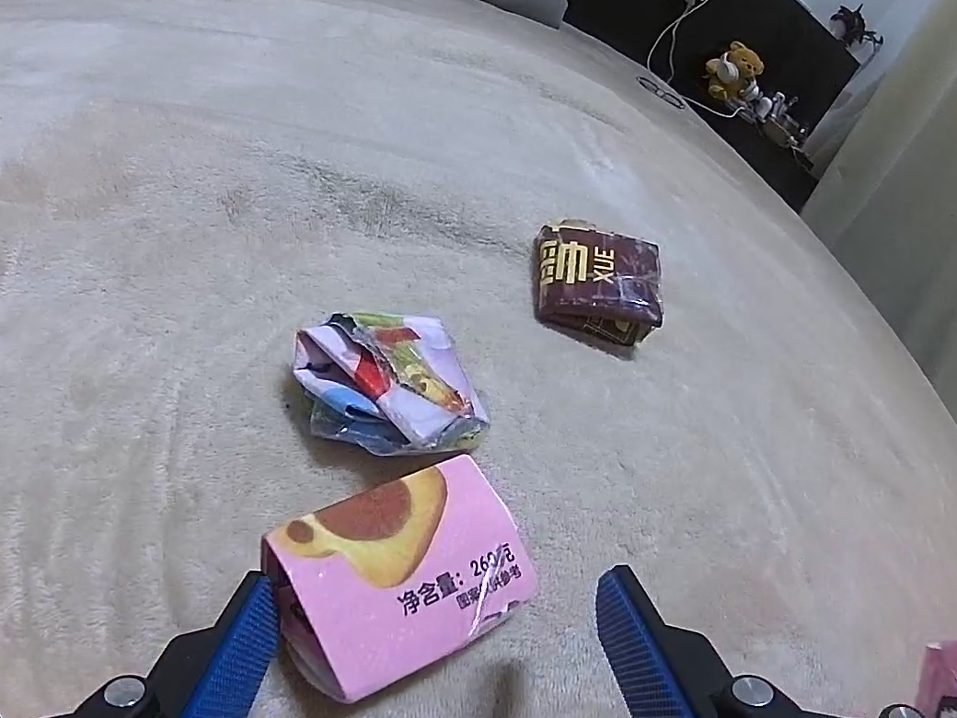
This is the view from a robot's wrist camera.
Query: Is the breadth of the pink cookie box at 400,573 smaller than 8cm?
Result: yes
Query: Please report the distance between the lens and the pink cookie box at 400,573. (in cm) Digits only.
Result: 12.0
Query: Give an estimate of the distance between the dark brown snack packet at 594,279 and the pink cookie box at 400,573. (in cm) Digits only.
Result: 17.2
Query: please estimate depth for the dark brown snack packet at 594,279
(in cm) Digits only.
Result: 23.7
